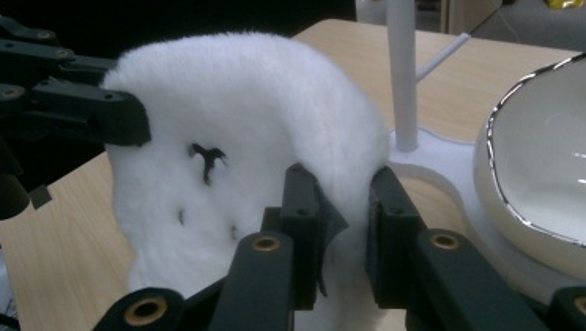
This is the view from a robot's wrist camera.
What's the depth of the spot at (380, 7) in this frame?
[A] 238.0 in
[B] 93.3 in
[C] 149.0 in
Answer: B
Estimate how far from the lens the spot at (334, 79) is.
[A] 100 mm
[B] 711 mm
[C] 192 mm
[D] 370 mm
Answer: A
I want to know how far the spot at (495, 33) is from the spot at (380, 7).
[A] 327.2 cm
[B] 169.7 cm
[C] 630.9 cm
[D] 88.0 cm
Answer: D
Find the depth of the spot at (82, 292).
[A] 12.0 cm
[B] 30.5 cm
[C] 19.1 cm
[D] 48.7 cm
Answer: B
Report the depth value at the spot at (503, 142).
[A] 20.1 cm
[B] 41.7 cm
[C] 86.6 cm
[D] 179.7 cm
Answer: A
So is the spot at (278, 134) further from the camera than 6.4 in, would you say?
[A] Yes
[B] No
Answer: B
